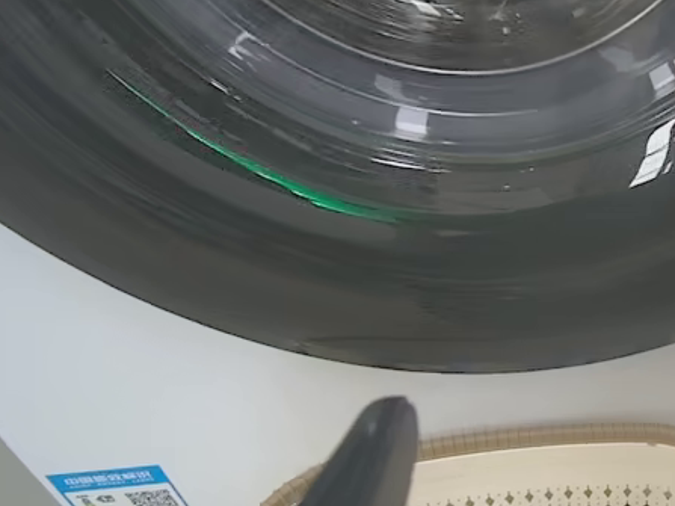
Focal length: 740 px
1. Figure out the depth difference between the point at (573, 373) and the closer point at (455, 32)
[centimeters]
Estimated 6.9 cm.
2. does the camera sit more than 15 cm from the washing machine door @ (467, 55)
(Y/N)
Y
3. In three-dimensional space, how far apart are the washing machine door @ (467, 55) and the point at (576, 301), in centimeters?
Estimated: 12.1 cm.
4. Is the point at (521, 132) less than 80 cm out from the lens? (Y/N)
Y
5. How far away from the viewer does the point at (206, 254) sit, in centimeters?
The camera is 34.0 cm from the point at (206, 254).
